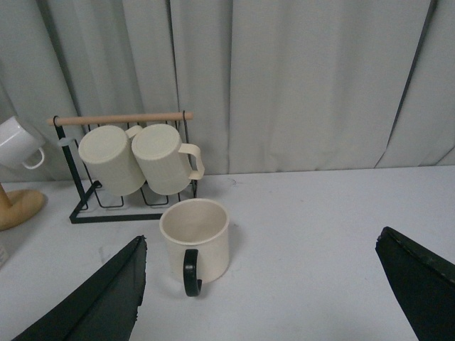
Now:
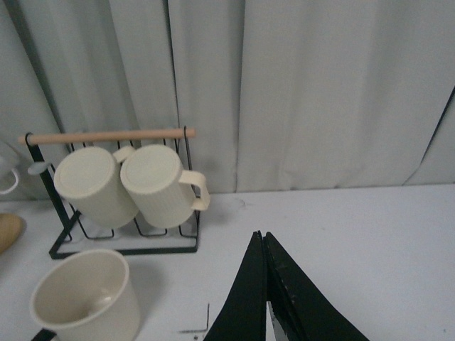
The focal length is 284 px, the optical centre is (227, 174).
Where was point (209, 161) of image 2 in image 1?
[204, 144]
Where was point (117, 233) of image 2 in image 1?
[126, 203]
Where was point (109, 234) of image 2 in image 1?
[120, 204]
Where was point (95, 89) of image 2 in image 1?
[110, 81]
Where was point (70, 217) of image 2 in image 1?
[86, 191]
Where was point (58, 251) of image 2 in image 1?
[77, 216]
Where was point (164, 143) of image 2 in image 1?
[166, 123]
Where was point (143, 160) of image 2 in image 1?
[150, 135]
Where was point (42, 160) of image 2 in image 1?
[65, 139]
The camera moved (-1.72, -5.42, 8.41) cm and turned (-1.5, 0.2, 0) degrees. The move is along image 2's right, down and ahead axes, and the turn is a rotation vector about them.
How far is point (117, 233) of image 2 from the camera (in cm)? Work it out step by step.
In image 1: (126, 203)
Lens distortion: small
With the camera's turn undone = (126, 203) rotated by (1.5, -0.2, 0) degrees = (125, 196)
Shift in y = 196 - 233 = -37 px
Pixels from centre = 196 - 174 = 22 px
Depth = (focal length * move down - pixels from centre * move ahead) / shift = (284 * (-5.42) - 22 * 8.41) / (-37) = (-1539.28 - 185.02) / (-37) = -1724.3 / (-37) = 46.6 cm
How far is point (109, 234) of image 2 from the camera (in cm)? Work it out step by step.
In image 1: (120, 204)
Lens distortion: small
With the camera's turn undone = (120, 204) rotated by (1.5, -0.2, 0) degrees = (119, 197)
Shift in y = 197 - 234 = -37 px
Pixels from centre = 197 - 174 = 23 px
Depth = (focal length * move down - pixels from centre * move ahead) / shift = (284 * (-5.42) - 23 * 8.41) / (-37) = (-1539.28 - 193.43) / (-37) = -1732.71 / (-37) = 46.8 cm
